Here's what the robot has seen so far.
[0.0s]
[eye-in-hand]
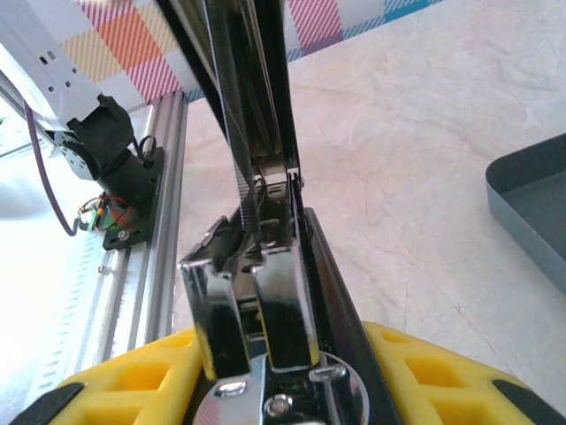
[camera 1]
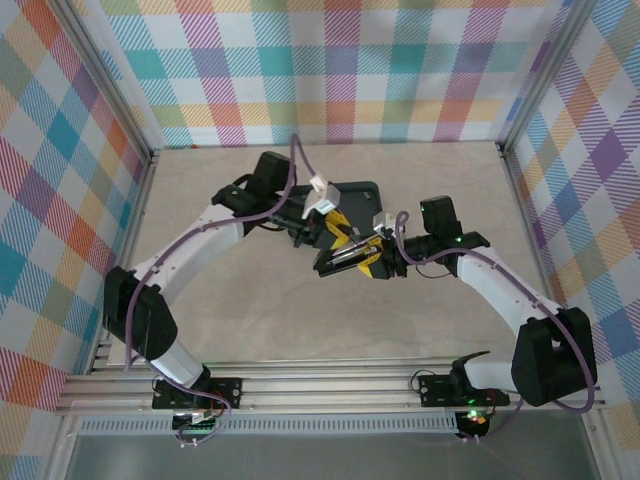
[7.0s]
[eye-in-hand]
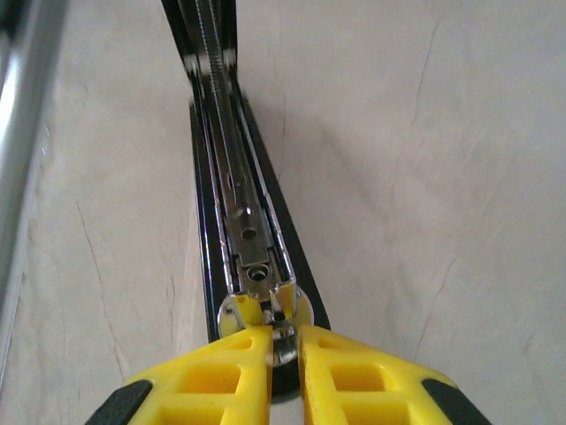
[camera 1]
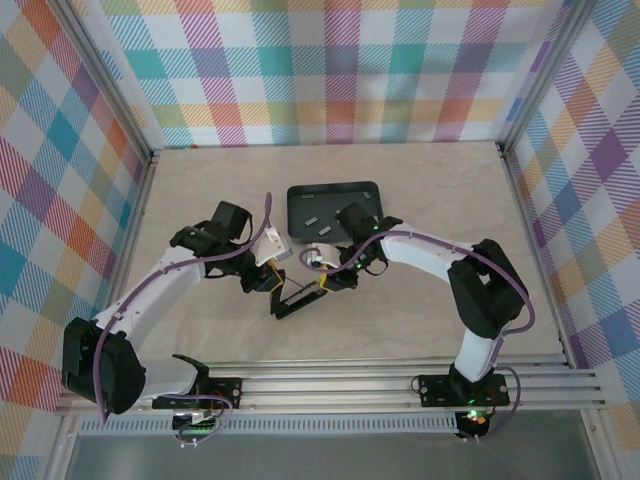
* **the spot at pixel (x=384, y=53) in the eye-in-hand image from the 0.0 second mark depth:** 556 millimetres.
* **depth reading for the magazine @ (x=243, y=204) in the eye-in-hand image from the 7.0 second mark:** 93 millimetres.
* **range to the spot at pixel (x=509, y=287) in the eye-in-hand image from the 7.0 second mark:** 151 millimetres.
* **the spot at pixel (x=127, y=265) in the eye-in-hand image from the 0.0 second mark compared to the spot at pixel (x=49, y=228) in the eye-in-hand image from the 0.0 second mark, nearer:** The spot at pixel (x=127, y=265) in the eye-in-hand image from the 0.0 second mark.
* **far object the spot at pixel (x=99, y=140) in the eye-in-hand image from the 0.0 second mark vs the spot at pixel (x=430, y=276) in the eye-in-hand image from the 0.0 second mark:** The spot at pixel (x=99, y=140) in the eye-in-hand image from the 0.0 second mark.
